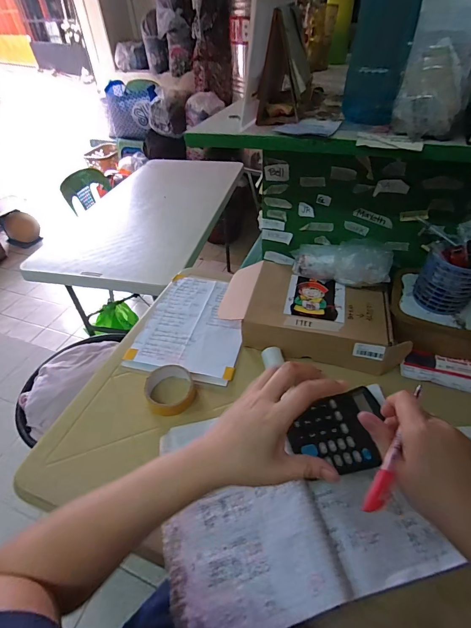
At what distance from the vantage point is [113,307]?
140.3 centimetres

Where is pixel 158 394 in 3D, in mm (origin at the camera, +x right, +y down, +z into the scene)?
(-136, 141, 566)

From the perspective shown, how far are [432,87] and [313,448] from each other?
0.49 meters

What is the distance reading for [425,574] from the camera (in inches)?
14.27

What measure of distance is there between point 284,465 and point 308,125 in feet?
1.57

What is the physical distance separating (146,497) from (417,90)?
0.56 metres

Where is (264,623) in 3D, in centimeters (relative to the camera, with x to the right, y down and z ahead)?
(3.1, 32.9, 34.2)

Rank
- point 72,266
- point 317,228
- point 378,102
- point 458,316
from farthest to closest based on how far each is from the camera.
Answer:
point 72,266
point 317,228
point 458,316
point 378,102

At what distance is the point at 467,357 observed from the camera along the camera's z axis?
0.60 m

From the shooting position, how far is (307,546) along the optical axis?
382 mm

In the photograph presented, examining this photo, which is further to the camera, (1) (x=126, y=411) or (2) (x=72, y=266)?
(2) (x=72, y=266)

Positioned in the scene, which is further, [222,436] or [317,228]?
[317,228]

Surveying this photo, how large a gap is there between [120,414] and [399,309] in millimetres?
537

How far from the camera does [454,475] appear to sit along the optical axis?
281 mm

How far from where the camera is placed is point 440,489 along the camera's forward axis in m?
0.28

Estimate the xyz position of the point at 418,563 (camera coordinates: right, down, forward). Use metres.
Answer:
(0.220, 0.300, 0.387)

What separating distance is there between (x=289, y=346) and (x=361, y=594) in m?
0.35

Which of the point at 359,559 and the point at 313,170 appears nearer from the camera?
the point at 359,559

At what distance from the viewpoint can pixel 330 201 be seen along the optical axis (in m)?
0.63

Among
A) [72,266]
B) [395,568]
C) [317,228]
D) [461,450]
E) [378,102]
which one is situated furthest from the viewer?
[72,266]

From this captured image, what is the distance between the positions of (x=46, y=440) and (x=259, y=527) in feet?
1.16

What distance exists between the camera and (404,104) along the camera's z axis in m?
0.41

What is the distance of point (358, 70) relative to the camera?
1.533 feet
